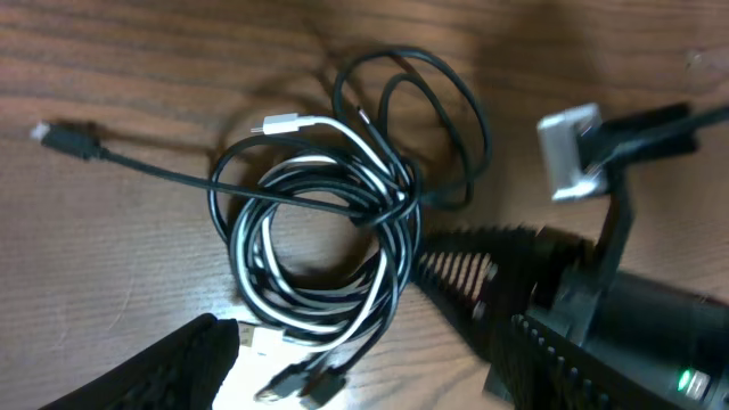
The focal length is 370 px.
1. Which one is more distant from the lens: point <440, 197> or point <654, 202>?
point <654, 202>
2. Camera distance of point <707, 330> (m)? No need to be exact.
0.13 m
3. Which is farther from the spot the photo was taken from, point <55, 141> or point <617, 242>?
point <55, 141>
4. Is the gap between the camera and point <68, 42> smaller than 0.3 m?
yes
